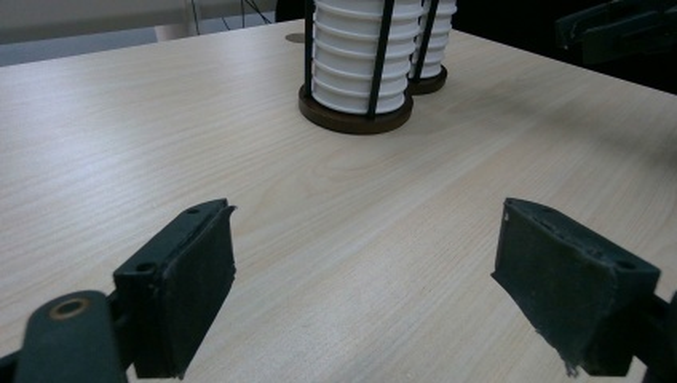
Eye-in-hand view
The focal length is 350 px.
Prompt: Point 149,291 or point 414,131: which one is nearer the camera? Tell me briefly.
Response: Point 149,291, by the look of it.

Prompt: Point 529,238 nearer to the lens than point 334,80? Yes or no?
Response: yes

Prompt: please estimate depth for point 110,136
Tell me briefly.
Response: Looks like 10.6 inches.

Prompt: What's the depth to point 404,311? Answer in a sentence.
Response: I'd estimate 6.5 inches.

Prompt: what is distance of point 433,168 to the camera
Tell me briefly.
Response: Maybe 10.3 inches.

